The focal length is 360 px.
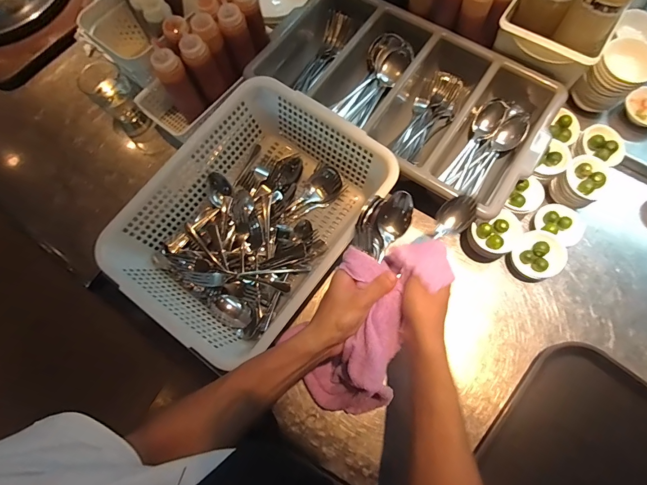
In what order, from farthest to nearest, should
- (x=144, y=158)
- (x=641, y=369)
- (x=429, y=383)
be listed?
(x=144, y=158), (x=641, y=369), (x=429, y=383)

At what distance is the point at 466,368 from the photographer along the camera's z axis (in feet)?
1.862

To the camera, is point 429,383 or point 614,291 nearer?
point 429,383

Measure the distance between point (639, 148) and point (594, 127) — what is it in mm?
114

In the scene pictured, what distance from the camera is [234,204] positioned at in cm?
63.6

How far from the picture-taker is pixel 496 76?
0.654 metres

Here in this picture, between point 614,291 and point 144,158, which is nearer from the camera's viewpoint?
point 614,291

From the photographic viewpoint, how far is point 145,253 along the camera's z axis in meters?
0.598

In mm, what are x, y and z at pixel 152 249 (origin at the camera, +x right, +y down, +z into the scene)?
(-283, 11, 604)

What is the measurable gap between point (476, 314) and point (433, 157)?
27.0cm

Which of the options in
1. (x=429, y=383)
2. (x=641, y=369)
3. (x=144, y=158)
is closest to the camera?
(x=429, y=383)

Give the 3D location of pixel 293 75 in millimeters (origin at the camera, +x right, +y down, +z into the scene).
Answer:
(-62, -340, 737)

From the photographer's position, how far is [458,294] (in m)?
0.613

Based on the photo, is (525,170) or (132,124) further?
(132,124)

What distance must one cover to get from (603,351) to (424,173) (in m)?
0.390

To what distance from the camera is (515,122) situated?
1.981 feet

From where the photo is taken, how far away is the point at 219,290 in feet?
1.904

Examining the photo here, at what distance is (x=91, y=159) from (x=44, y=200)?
124 mm

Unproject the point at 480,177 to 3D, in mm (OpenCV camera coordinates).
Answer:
(277, -115, 628)

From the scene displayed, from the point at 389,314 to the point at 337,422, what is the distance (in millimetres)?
222

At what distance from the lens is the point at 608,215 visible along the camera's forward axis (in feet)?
2.043

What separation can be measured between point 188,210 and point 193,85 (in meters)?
0.220

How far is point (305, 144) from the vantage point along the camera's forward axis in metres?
0.645
